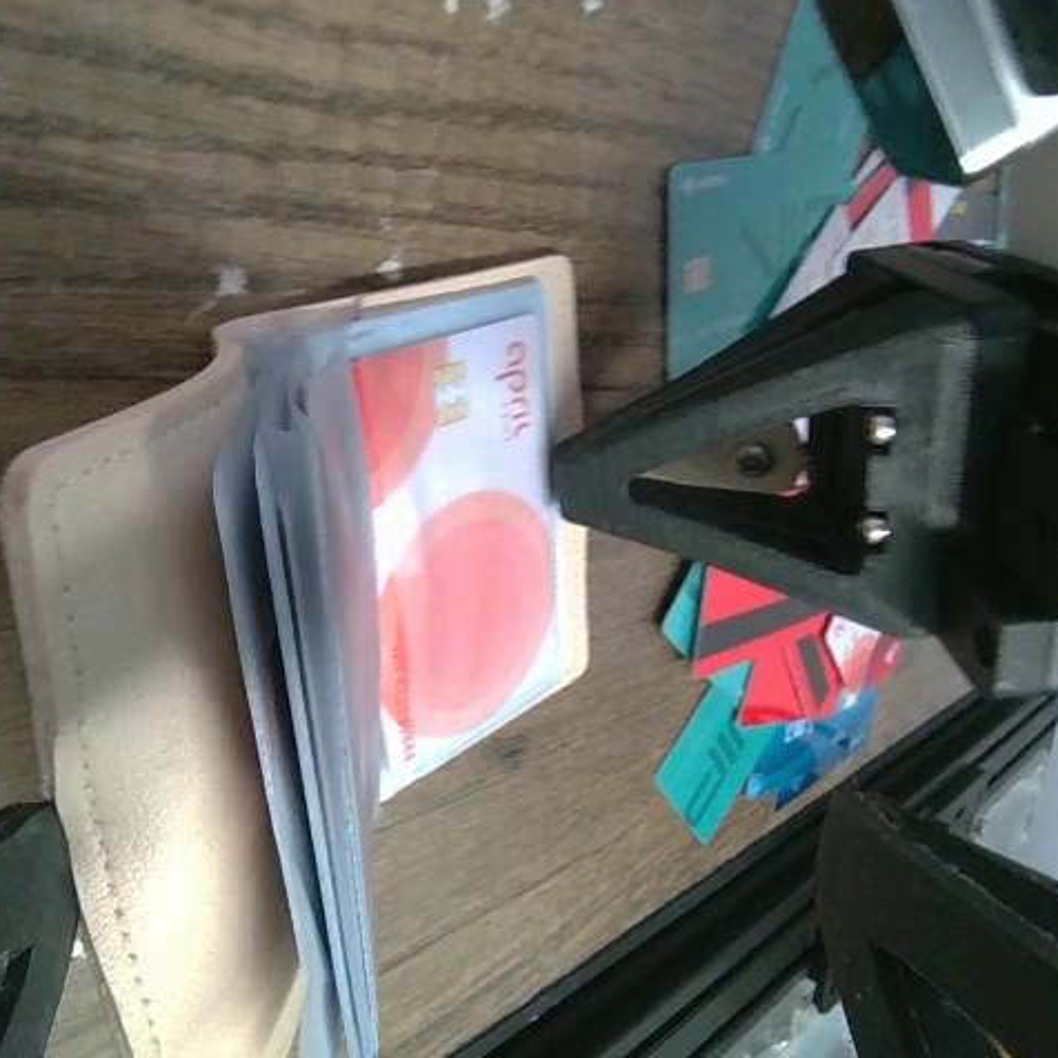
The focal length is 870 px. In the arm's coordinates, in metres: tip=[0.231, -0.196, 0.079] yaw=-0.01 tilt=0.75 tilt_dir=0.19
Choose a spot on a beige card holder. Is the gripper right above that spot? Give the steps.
Beige card holder: at (150, 767)
Going straight down, the gripper lands at: (320, 761)
Gap right in the image ~ -0.020 m
Gap up in the image ~ 0.005 m
Image right, in the arm's axes = (cos(yaw), sin(yaw)) = (cos(-0.01), sin(-0.01)) = (1.000, -0.010)
Image up, in the arm's axes = (-sin(yaw), cos(yaw)) = (0.010, 1.000)
Move = gap right * image right + gap up * image up = -0.020 * (1.000, -0.010) + 0.005 * (0.010, 1.000) = (-0.020, 0.005) m
Goal = tip + move = (0.231, -0.196) + (-0.020, 0.005) = (0.211, -0.191) m
Length of the move = sqrt((-0.020)**2 + 0.005**2) = 0.021 m
Lined up (within 0.02 m)? 0.021 >= 0.02, so no
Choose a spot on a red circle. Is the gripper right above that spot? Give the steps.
Red circle: at (465, 603)
Going straight down, the gripper lands at: (320, 761)
Gap right in the image ~ 0.063 m
Gap up in the image ~ -0.006 m, ignoring height (the point only appears above the landing spot because of the viewpoint)
Image right, in the arm's axes = (cos(yaw), sin(yaw)) = (cos(-0.01), sin(-0.01)) = (1.000, -0.010)
Image up, in the arm's axes = (-sin(yaw), cos(yaw)) = (0.010, 1.000)
Move = gap right * image right + gap up * image up = 0.063 * (1.000, -0.010) + (-0.006) * (0.010, 1.000) = (0.063, -0.007) m
Goal = tip + move = (0.231, -0.196) + (0.063, -0.007) = (0.294, -0.203) m
Length of the move = sqrt(0.063**2 + (-0.007)**2) = 0.063 m
Lined up (within 0.02 m)? 0.063 >= 0.02, so no
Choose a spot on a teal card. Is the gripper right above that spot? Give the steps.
Teal card: at (707, 767)
Going straight down, the gripper lands at: (320, 761)
Gap right in the image ~ 0.182 m
Gap up in the image ~ -0.101 m
Image right, in the arm's axes = (cos(yaw), sin(yaw)) = (cos(-0.01), sin(-0.01)) = (1.000, -0.010)
Image up, in the arm's axes = (-sin(yaw), cos(yaw)) = (0.010, 1.000)
Move = gap right * image right + gap up * image up = 0.182 * (1.000, -0.010) + (-0.101) * (0.010, 1.000) = (0.181, -0.103) m
Goal = tip + move = (0.231, -0.196) + (0.181, -0.103) = (0.412, -0.299) m
Length of the move = sqrt(0.181**2 + (-0.103)**2) = 0.208 m
Lined up (within 0.02 m)? 0.208 >= 0.02, so no
